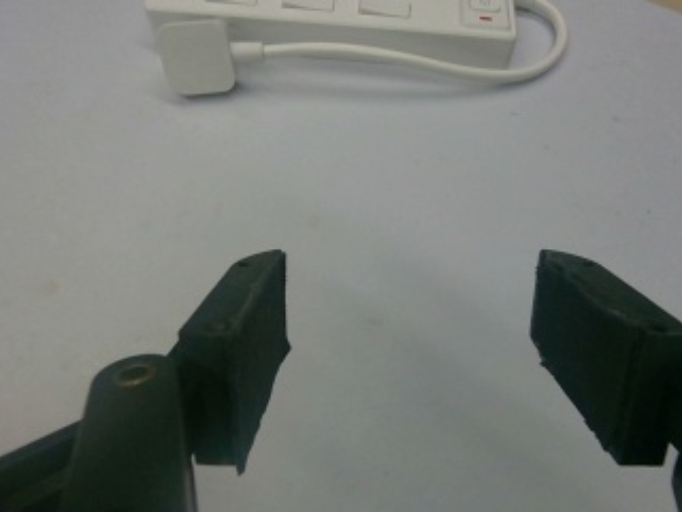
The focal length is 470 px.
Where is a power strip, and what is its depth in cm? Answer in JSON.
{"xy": [452, 33], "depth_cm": 26.0}
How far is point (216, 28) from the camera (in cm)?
23.8
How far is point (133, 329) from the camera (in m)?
0.196
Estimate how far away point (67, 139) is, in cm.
24.3
